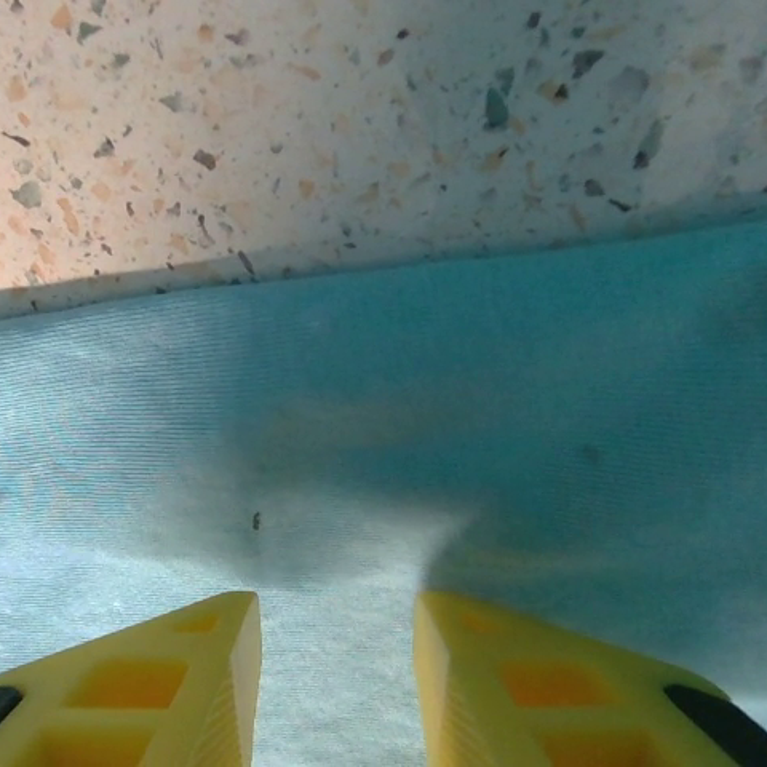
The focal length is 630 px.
The gap between the jaw tips and the cloth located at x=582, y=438 is about 4.5 centimetres.
